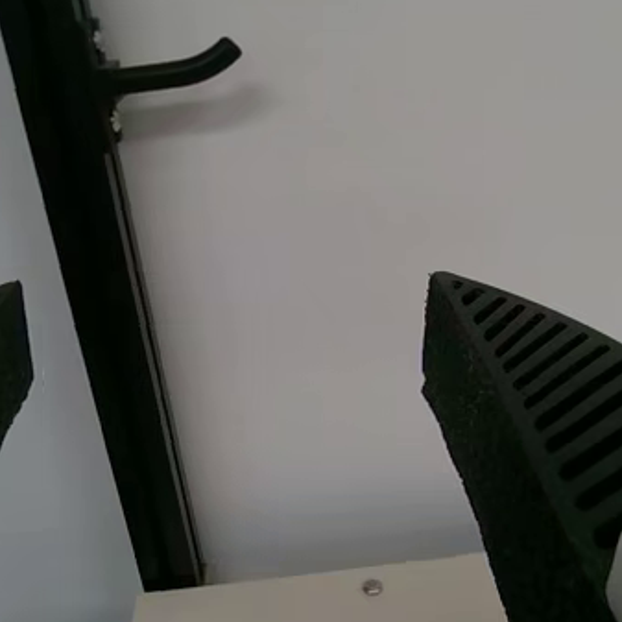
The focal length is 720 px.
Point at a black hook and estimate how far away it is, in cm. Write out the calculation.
Position in the image: (170, 74)
Edges: (107, 87), (241, 52)
Size in pixels = √((241 - 107)² + (87 - 52)²) = 138 px
Actual size ≈ 7.9 cm
Depth = focal length × actual size / size in pixels = 720 × 7.9 / 138 = 41.2 cm
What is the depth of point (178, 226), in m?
0.478
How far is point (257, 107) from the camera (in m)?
0.453
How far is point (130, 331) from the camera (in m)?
0.446
